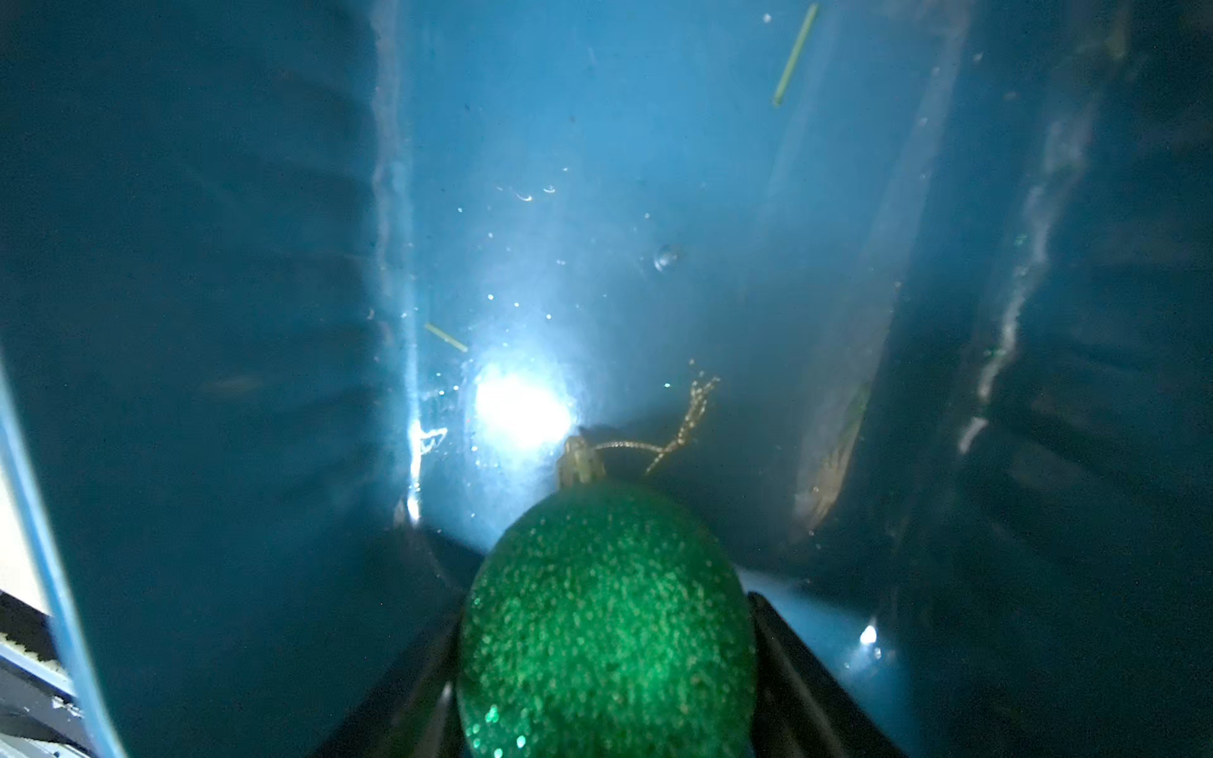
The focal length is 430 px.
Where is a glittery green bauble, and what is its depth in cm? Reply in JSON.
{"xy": [608, 633], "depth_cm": 6.5}
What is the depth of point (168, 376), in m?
0.07
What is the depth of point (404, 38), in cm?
9.0
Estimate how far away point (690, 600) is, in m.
0.07
